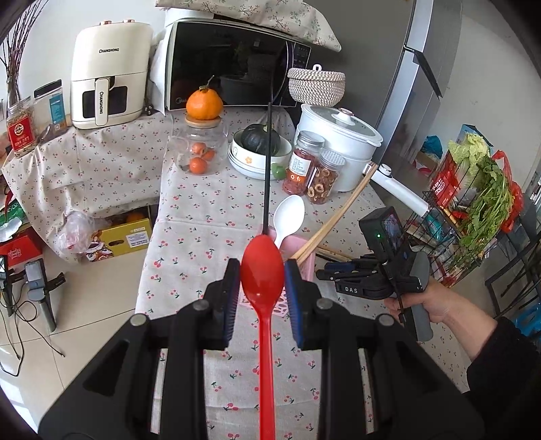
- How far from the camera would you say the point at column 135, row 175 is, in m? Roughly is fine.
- Approximately 0.52 meters
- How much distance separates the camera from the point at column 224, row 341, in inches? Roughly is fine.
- Approximately 3 inches
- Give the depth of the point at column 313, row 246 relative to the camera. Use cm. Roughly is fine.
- Approximately 25 centimeters
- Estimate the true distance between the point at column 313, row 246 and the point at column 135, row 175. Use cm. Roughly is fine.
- Approximately 53 centimeters
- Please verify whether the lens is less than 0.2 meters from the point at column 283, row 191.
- No
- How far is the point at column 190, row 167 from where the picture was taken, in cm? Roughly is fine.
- Approximately 46 centimeters
